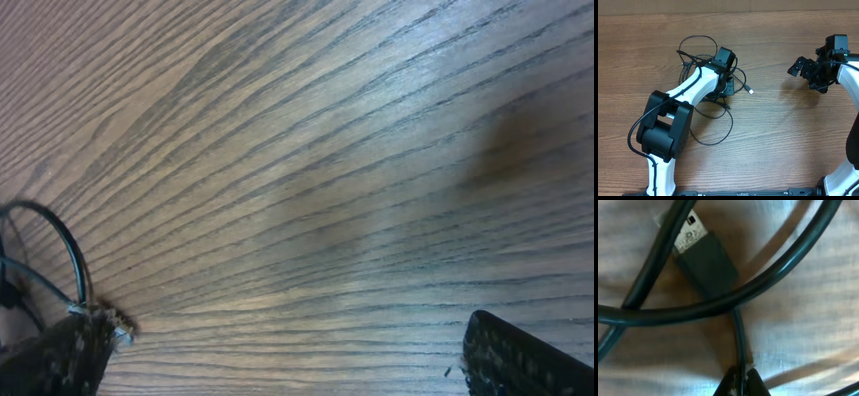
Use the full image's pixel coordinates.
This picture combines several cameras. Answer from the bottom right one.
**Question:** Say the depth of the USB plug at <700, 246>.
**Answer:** That's 7.5 centimeters.

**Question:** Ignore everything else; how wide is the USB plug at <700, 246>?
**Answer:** About 1.6 centimeters, judging by the image.

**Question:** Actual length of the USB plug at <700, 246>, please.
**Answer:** I'd put the USB plug at <700, 246> at 2.6 centimeters.

